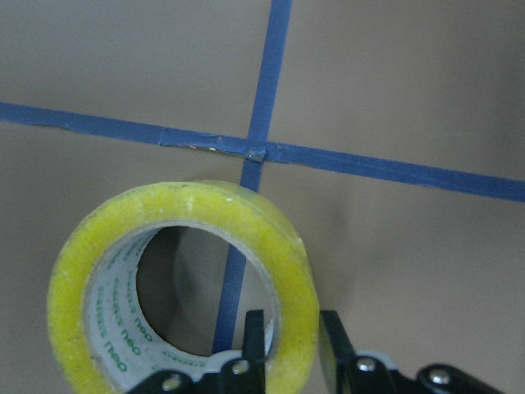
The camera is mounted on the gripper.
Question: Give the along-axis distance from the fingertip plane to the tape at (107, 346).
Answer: Approximately 6 mm.

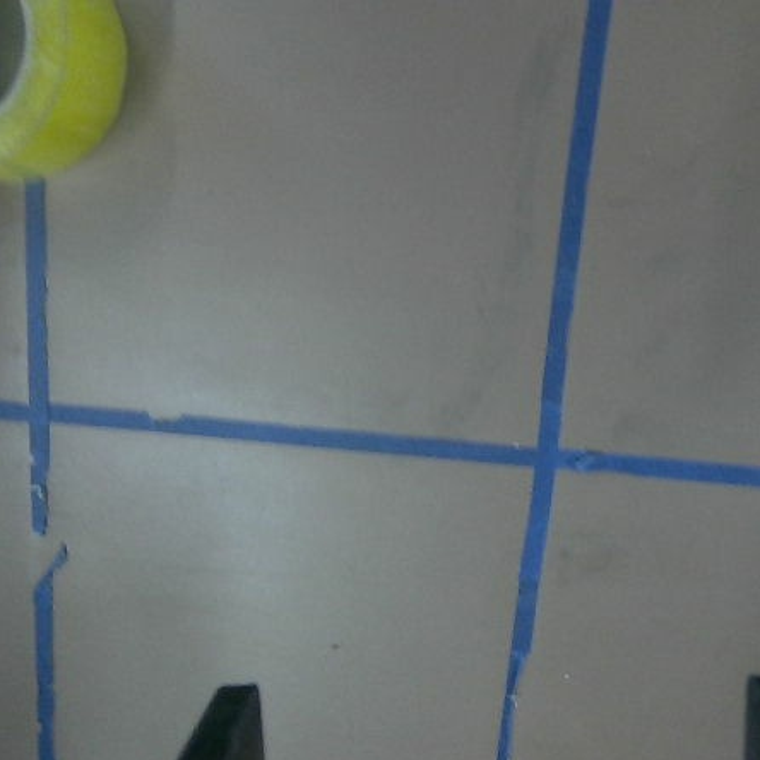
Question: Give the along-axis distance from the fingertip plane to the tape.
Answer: Approximately 178 mm.

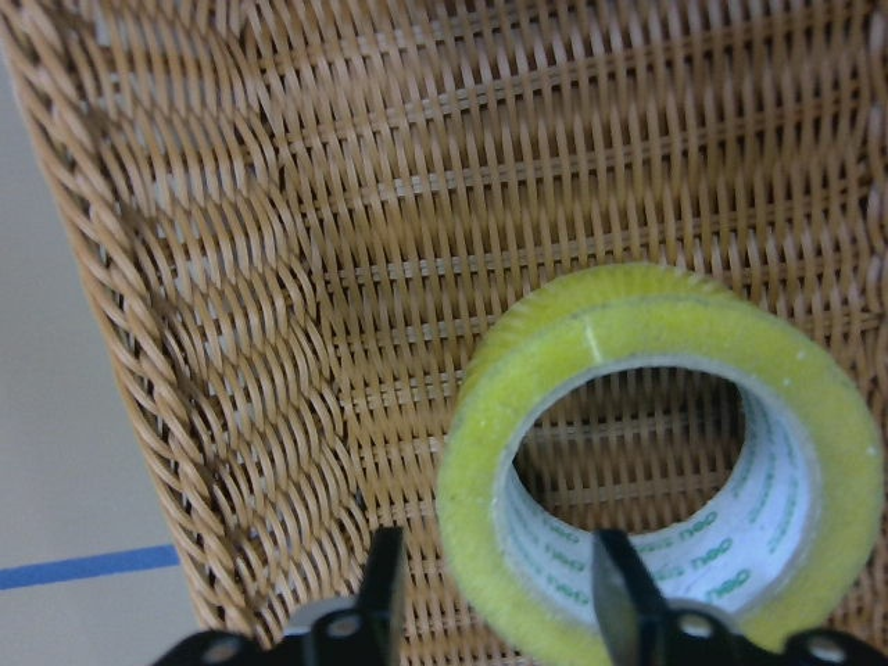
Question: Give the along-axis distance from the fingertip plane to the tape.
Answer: Approximately 22 mm.

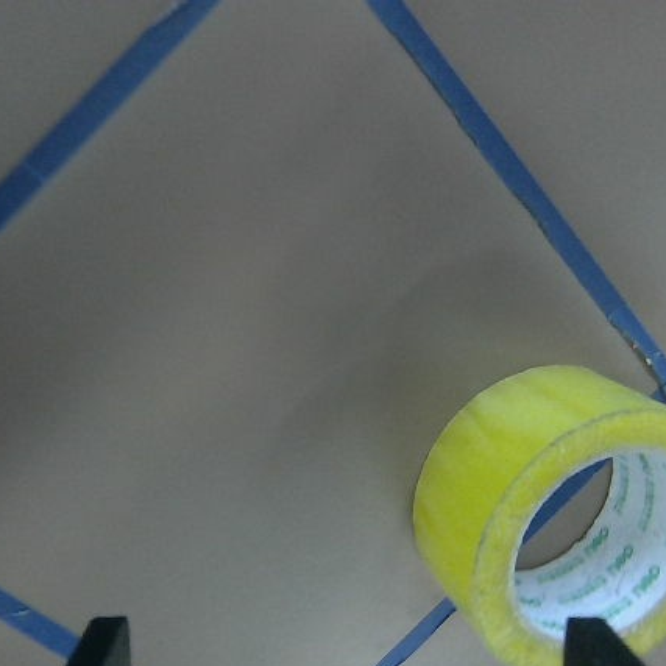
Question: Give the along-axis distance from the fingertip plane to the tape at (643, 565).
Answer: Approximately 125 mm.

